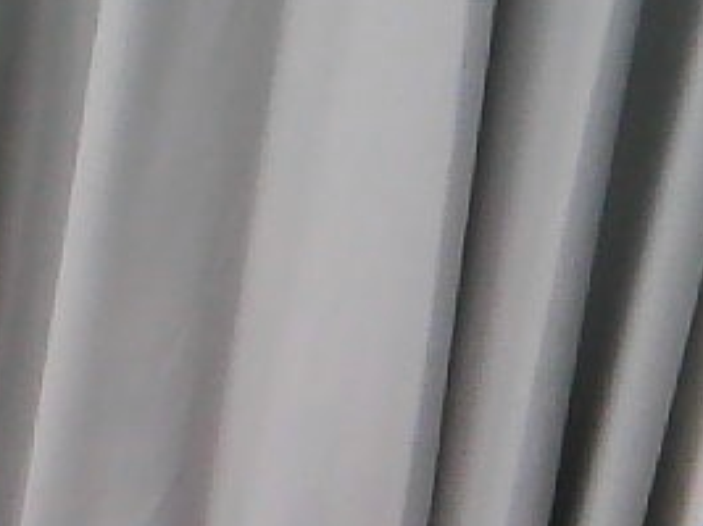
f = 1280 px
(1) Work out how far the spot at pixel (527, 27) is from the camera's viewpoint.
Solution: Approx. 74.1 centimetres
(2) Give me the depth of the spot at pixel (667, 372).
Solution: Approx. 77.1 centimetres
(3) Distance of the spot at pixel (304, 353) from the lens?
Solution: Approx. 77.8 centimetres
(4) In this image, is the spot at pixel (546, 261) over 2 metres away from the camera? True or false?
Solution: False
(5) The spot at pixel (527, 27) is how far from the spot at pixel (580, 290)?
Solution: Approx. 15.5 centimetres
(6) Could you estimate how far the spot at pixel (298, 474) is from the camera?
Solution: Approx. 78.7 centimetres
